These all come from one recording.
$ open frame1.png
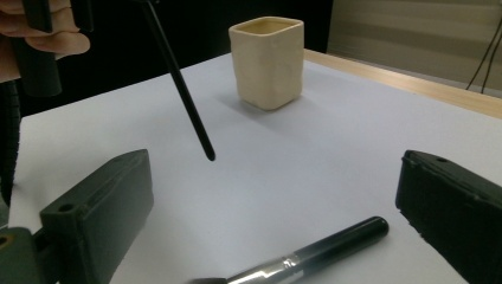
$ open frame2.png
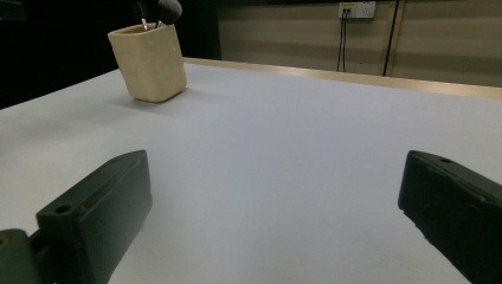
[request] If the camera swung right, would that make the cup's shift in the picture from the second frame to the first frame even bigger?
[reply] No.
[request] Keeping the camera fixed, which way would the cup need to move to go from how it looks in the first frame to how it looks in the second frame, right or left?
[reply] Left.
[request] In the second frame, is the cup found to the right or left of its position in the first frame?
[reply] Left.
